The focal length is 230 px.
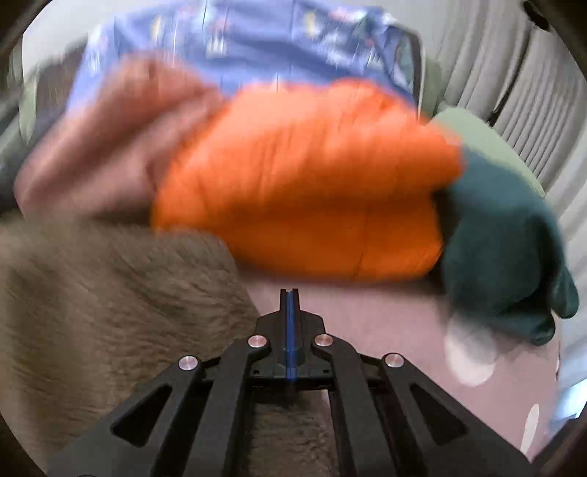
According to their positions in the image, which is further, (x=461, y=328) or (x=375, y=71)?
(x=375, y=71)

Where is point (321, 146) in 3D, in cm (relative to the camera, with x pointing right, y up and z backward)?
(1.8, 5.3, -11.9)

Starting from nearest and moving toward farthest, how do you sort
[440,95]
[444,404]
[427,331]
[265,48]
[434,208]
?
[444,404] < [427,331] < [434,208] < [265,48] < [440,95]

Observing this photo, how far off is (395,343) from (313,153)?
0.119m

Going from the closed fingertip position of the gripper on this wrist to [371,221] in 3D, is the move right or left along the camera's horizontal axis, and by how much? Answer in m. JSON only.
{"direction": "right", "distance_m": 0.052}

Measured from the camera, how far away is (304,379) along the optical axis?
64 mm

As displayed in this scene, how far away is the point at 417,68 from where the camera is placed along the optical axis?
2.063ft

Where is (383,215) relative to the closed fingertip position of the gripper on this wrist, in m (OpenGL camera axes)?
(0.060, 0.053, -0.010)

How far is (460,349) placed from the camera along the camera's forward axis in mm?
108

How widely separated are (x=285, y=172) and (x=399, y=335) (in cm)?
11.7

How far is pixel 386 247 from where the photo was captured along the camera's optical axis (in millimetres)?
142

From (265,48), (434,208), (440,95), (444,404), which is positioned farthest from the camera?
(440,95)

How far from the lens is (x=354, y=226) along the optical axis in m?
0.140

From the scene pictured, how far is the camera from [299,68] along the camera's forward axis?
62.8cm

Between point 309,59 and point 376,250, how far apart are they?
31.49 inches

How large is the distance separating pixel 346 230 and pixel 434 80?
3.628 feet

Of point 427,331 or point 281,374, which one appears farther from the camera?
point 427,331

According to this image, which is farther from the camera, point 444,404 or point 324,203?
point 324,203

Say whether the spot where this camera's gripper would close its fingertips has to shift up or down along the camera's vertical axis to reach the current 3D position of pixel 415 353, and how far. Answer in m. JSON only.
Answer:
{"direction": "down", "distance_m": 0.030}

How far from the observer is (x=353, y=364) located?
6.3 centimetres

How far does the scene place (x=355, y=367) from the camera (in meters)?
0.061

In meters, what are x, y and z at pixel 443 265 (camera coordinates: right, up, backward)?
(0.117, -0.018, -0.143)

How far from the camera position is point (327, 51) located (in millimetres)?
594

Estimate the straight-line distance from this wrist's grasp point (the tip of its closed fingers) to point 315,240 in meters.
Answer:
0.042

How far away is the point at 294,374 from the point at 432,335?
0.105 metres

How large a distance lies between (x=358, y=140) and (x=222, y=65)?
30.81 inches

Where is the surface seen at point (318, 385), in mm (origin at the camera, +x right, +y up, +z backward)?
(10, -48, -64)
